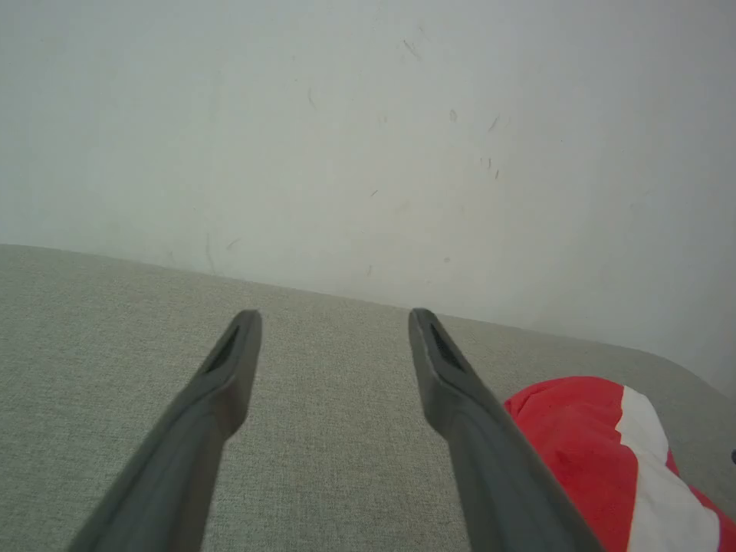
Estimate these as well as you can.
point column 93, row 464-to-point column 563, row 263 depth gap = 48 cm
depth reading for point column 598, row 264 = 70 cm
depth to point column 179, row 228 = 57 cm
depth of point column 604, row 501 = 21 cm
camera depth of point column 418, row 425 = 30 cm
